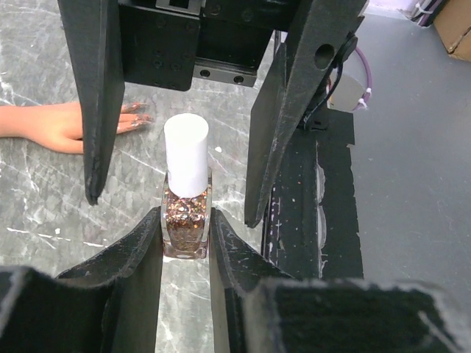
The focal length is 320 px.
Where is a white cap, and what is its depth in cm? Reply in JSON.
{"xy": [185, 128], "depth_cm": 10.9}
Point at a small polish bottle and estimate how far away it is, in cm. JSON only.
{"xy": [185, 198], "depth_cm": 12.8}
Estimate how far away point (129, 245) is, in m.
0.098
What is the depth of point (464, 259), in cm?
40.4
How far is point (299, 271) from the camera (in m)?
0.384
